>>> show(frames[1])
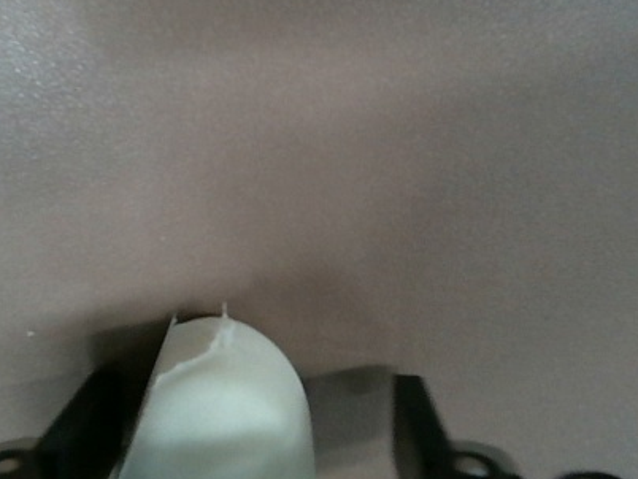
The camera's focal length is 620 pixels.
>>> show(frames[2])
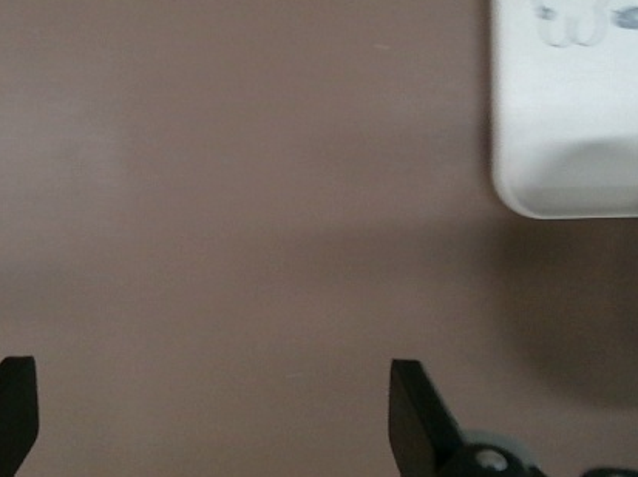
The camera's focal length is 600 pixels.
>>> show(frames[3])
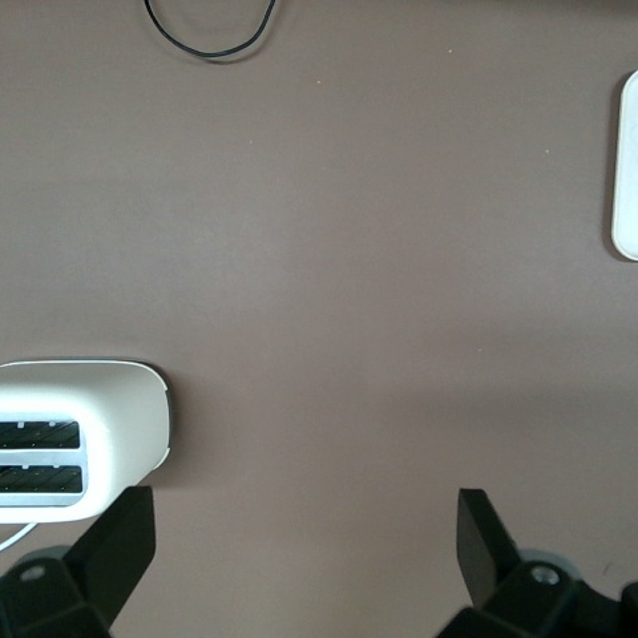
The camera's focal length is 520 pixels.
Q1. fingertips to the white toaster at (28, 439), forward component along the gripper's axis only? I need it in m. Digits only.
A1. 0.330

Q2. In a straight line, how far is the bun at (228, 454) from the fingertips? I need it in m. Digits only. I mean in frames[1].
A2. 0.051

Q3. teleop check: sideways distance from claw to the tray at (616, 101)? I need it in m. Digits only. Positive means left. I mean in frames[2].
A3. -0.271

